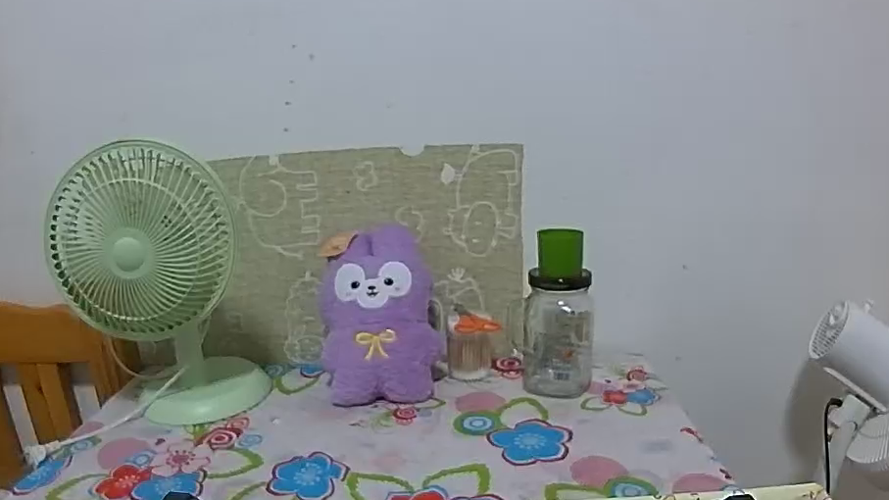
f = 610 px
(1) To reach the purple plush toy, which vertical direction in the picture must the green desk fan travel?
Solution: down
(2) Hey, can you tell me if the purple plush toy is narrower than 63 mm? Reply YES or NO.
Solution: NO
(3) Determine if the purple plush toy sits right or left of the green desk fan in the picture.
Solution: right
